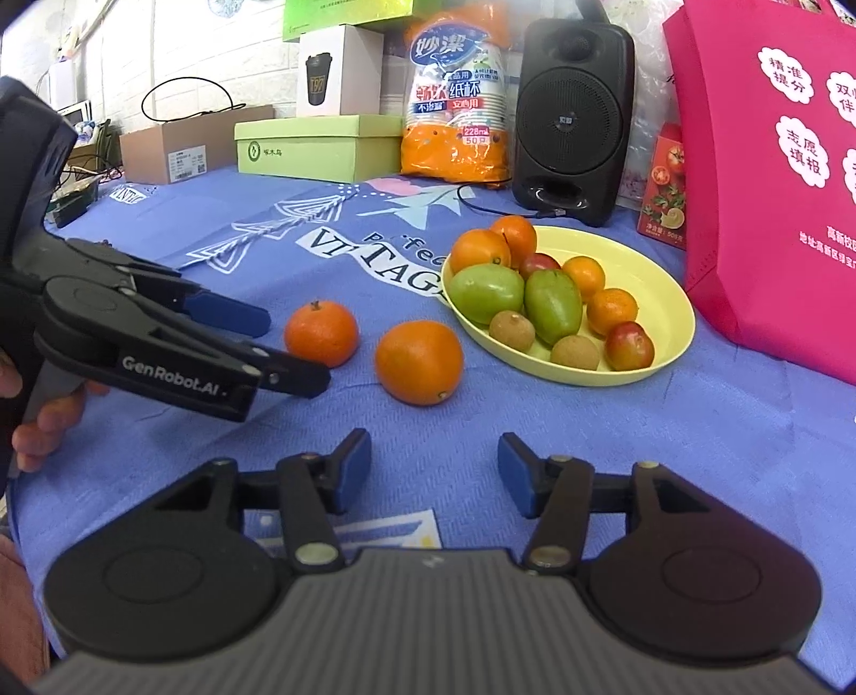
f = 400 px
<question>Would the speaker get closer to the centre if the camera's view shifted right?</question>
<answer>yes</answer>
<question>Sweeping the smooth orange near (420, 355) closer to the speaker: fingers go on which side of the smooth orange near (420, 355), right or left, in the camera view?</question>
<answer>left</answer>
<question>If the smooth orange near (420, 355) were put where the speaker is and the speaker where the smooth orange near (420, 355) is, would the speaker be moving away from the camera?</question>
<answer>no</answer>
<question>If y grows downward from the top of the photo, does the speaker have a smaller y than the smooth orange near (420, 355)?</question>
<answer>yes</answer>
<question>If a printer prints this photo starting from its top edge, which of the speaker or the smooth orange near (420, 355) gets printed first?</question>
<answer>the speaker</answer>
